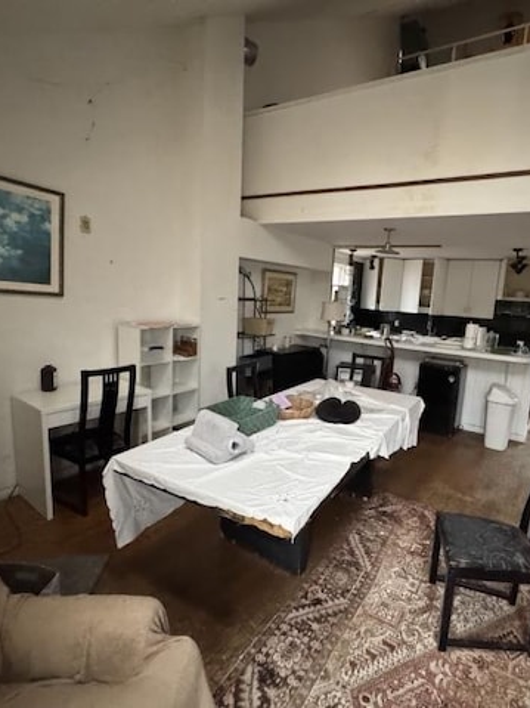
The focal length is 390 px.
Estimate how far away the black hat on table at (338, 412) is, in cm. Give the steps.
Edge pixels: (315, 407), (361, 415)
Real size ≈ 27.8 cm
Apparent size = √((361 − 315)² + (415 − 407)²) = 47 px
Depth = focal length × real size / apparent size = 390 × 27.8 / 47 = 230.7 cm
